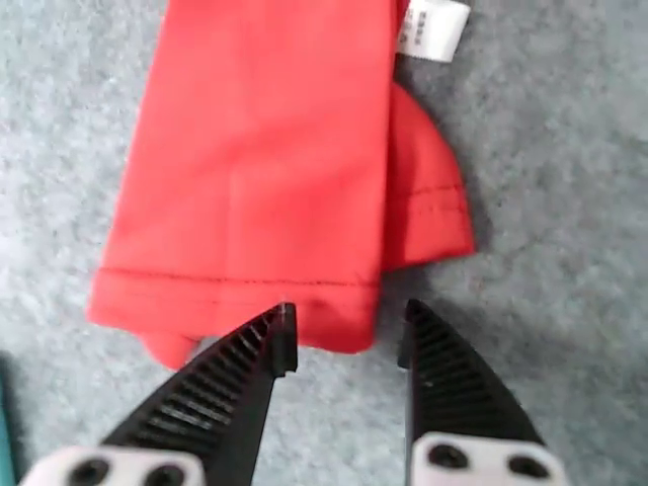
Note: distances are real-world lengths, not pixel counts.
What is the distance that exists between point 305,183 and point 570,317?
7.7cm

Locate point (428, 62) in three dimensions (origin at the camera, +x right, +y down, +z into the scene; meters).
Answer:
(0.033, -0.050, 0.130)

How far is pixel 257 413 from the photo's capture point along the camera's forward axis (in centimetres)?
10.0

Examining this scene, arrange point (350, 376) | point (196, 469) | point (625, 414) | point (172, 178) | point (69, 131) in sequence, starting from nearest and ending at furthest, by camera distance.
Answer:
1. point (196, 469)
2. point (625, 414)
3. point (350, 376)
4. point (172, 178)
5. point (69, 131)

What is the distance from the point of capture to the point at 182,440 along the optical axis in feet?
0.264

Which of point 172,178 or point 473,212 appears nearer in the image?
point 473,212

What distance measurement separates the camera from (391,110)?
0.126 metres

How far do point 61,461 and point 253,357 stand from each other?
43mm

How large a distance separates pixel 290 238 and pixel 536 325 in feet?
0.226

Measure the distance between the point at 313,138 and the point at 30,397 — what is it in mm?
151

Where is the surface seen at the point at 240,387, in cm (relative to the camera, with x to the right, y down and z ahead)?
(-1.5, 3.1, 9.5)

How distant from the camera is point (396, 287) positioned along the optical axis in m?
0.130

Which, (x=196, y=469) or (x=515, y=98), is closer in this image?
(x=196, y=469)

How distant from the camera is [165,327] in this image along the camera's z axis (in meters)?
0.151

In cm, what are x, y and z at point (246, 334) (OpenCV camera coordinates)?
(-1.6, 2.4, 11.2)

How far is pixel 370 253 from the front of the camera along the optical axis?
12.5 cm

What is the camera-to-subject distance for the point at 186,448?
0.079 meters

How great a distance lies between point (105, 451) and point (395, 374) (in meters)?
0.077

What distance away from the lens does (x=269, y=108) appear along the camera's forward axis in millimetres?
140

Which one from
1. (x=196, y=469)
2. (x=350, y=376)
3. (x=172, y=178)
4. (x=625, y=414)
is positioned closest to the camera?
(x=196, y=469)

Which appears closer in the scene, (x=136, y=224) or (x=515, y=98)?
(x=515, y=98)

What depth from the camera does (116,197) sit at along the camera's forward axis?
0.171 metres

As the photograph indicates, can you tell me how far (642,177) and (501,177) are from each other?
0.031 metres
